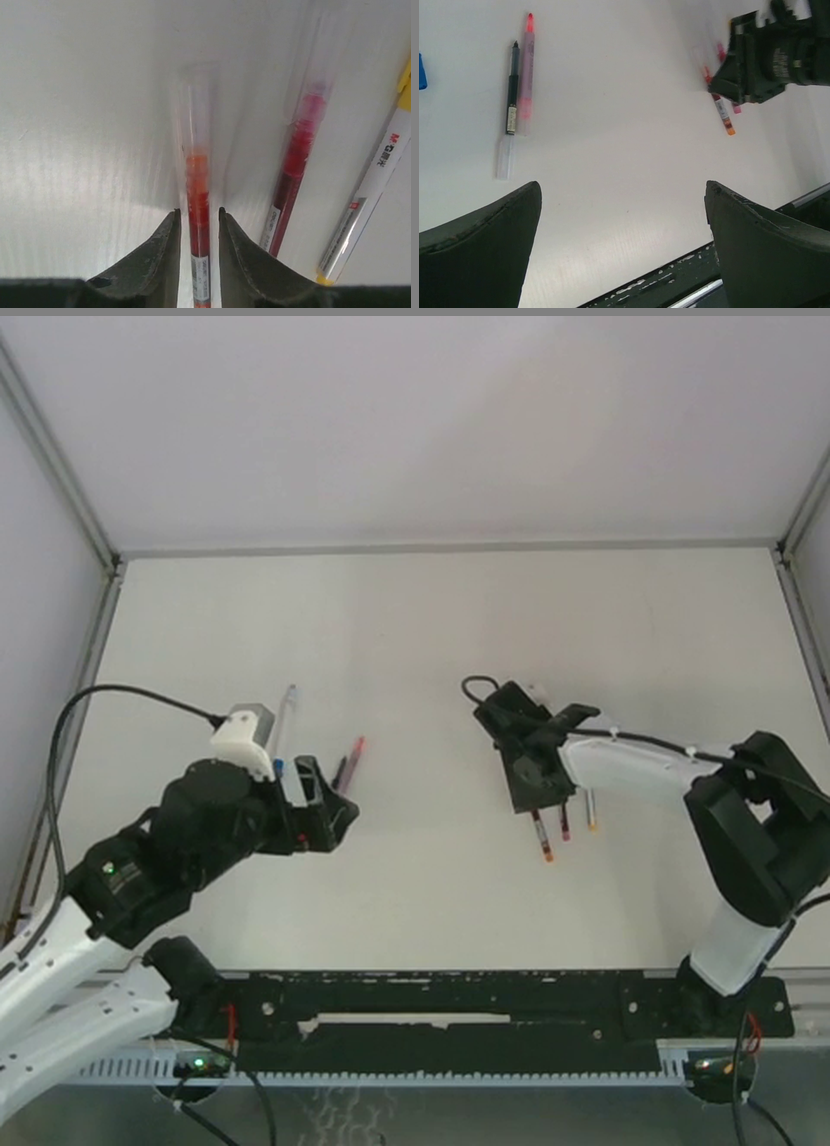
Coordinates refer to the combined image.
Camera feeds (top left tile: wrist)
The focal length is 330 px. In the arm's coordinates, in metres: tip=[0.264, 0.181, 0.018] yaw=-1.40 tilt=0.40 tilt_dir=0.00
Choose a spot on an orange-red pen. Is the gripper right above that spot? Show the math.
Orange-red pen: at (197, 196)
Where the gripper would land: (200, 215)
Error right in the picture: about -0.001 m
Error up in the picture: about 0.009 m
Picture right, in the arm's axes = (cos(yaw), sin(yaw)) = (cos(-1.40), sin(-1.40)) = (0.170, -0.985)
Picture up, in the arm's axes = (-sin(yaw), cos(yaw)) = (0.985, 0.170)
Move = error right * picture right + error up * picture up = -0.001 * (0.170, -0.985) + 0.009 * (0.985, 0.170) = (0.009, 0.003) m
Target = tip + move = (0.264, 0.181) + (0.009, 0.003) = (0.273, 0.184) m
Length of the move = sqrt(0.009^2 + 0.003^2) = 0.009 m
Lined up (within 0.02 m)? 0.009 < 0.02, so yes
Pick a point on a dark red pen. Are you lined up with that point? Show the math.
Dark red pen: at (295, 165)
Where the gripper would land: (200, 215)
Error right in the picture: about 0.043 m
Error up in the picture: about 0.023 m
Picture right, in the arm's axes = (cos(yaw), sin(yaw)) = (cos(-1.40), sin(-1.40)) = (0.170, -0.985)
Picture up, in the arm's axes = (-sin(yaw), cos(yaw)) = (0.985, 0.170)
Move = error right * picture right + error up * picture up = 0.043 * (0.170, -0.985) + 0.023 * (0.985, 0.170) = (0.030, -0.038) m
Target = tip + move = (0.264, 0.181) + (0.030, -0.038) = (0.294, 0.143) m
Length of the move = sqrt(0.030^2 + (-0.038)^2) = 0.048 m
Lined up (within 0.02 m)? 0.048 >= 0.02, so no
